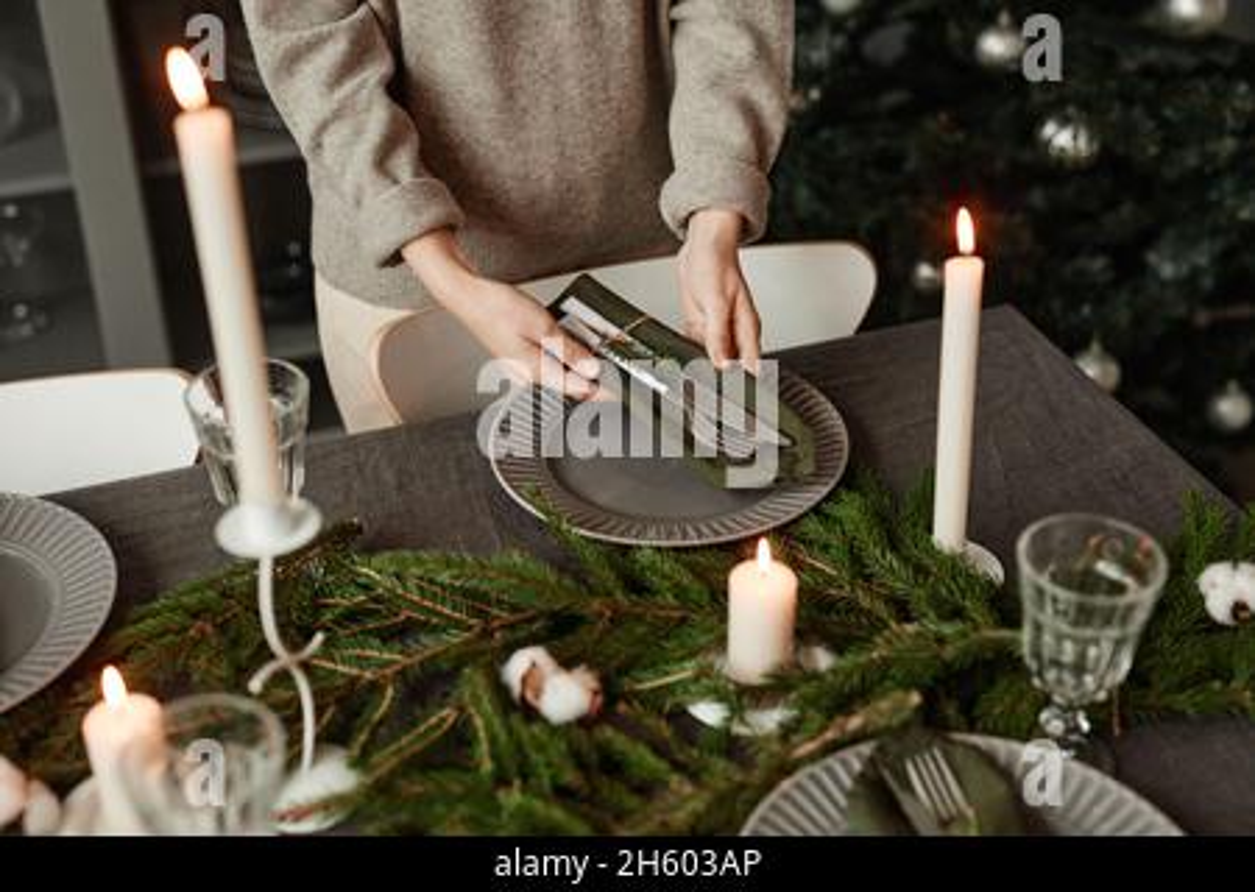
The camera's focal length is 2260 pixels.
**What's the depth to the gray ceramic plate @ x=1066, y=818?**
~1.34 m

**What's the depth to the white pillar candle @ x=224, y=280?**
~1.18 m

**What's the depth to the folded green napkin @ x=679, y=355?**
~1.69 m

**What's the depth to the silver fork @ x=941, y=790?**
~1.32 m

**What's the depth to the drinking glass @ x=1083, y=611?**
~1.31 m

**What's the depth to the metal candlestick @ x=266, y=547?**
~1.22 m

